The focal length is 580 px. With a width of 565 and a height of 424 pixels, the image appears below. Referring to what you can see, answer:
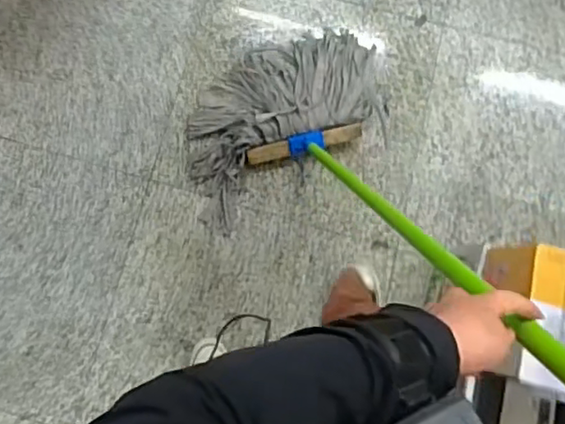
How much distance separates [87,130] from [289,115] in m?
0.506

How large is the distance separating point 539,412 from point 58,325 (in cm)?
95.9

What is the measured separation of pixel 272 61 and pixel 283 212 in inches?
15.01

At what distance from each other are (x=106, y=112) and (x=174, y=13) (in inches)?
12.55

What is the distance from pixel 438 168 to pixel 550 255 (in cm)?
51.6

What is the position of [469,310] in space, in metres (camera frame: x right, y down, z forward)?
(0.148, 0.077, 0.520)

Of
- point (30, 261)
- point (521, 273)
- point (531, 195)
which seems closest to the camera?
point (521, 273)

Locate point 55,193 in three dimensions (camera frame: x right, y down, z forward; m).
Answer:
(-0.560, -0.045, 1.360)

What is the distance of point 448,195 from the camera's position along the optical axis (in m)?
1.479

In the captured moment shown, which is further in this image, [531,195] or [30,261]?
[531,195]

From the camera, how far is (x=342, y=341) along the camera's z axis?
0.388 metres

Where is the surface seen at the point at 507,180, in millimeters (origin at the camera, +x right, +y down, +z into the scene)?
(531, -87, 1504)

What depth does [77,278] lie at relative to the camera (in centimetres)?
134.6

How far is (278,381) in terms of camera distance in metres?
0.346

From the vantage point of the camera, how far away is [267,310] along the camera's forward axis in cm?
139.4

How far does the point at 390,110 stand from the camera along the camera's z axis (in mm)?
1487

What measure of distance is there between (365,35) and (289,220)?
20.54 inches

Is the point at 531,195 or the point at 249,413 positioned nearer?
the point at 249,413

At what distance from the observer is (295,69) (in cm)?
143.9

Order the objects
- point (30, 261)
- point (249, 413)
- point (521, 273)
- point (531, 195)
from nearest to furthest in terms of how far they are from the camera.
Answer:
point (249, 413) < point (521, 273) < point (30, 261) < point (531, 195)

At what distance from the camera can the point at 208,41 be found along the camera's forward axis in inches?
56.99

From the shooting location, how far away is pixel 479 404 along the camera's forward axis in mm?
1112
